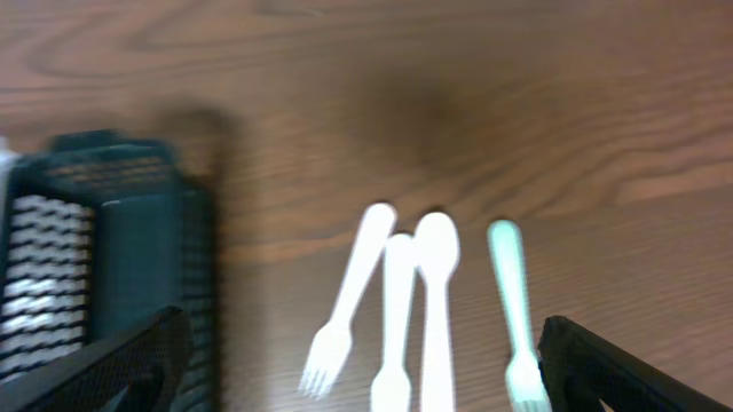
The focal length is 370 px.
Prompt: Depth of pixel (592, 213) from the viewer? Measure in centimeters.
Response: 31 centimetres

Prompt: For this image, determine the depth of pixel (355, 37). Measure in centimeters.
Response: 36 centimetres

Prompt: What's the spatial distance between pixel (247, 157) and pixel (367, 152)? Measure in centimeters.
Response: 11 centimetres

Prompt: I want to know how far pixel (166, 133) is from the camera. Measure in centimeters.
Response: 35 centimetres

Prompt: Pixel (274, 142) — depth? Measure in centimeters.
Response: 34 centimetres

